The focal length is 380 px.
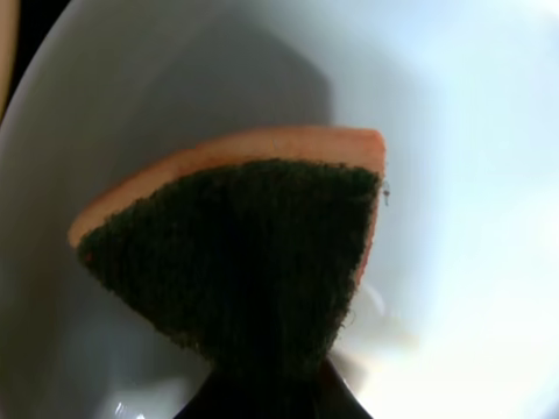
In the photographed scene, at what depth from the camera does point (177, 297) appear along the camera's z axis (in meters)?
0.083

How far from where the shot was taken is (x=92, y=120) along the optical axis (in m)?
0.085

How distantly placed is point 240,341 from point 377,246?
0.046 m

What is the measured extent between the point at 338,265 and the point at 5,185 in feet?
0.245

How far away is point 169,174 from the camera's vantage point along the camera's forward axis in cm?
8.9

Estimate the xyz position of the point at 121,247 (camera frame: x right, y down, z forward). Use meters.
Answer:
(-0.036, 0.009, 0.085)

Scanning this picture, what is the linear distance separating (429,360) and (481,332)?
1.9cm

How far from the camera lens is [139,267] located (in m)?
0.084

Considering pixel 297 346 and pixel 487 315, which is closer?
pixel 297 346

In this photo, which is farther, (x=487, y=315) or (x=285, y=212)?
(x=487, y=315)

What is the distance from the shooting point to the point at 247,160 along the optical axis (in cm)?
8.8

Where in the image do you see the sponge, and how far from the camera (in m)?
(248,262), 0.083 m

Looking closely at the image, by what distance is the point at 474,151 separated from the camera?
0.105 m

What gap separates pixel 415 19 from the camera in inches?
3.66

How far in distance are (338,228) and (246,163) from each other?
0.085ft

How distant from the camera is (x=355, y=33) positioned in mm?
93

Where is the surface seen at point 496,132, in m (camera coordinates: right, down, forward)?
(0.060, -0.021, 0.104)
